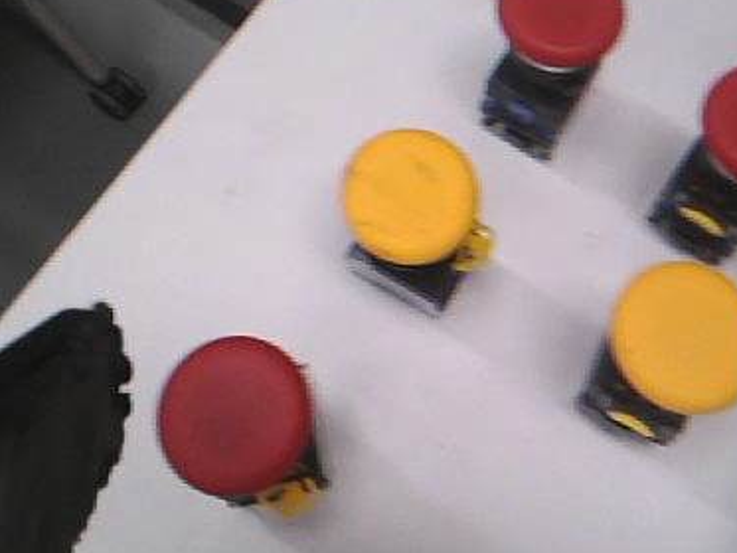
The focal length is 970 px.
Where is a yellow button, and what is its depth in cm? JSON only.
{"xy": [684, 322], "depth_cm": 24.7}
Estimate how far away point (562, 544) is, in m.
0.297
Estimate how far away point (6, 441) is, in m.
0.082
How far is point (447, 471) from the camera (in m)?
0.304
